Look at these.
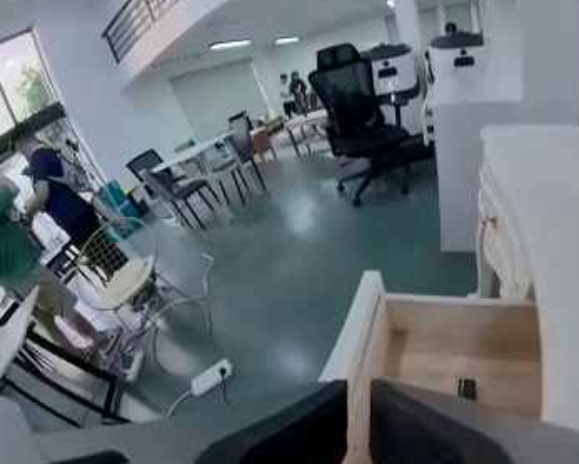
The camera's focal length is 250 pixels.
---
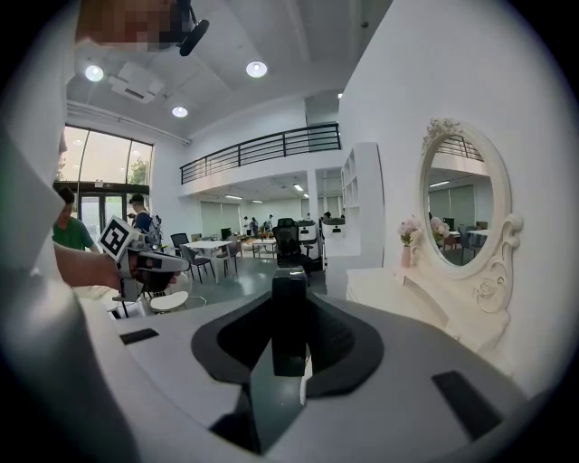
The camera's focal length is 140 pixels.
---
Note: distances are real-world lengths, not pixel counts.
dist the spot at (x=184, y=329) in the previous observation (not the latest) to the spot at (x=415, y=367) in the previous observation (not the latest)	1.77 m.
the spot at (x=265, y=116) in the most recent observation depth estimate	3.99 m.
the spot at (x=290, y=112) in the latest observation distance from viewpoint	3.78 m.
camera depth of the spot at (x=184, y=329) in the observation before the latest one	1.71 m.
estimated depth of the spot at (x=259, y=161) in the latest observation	4.01 m.
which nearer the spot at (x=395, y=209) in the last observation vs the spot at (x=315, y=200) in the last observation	The spot at (x=395, y=209) in the last observation.
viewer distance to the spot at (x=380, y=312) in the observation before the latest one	0.29 m.
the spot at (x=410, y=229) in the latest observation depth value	0.59 m.
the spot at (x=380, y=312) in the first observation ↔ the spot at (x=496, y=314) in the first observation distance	0.15 m.
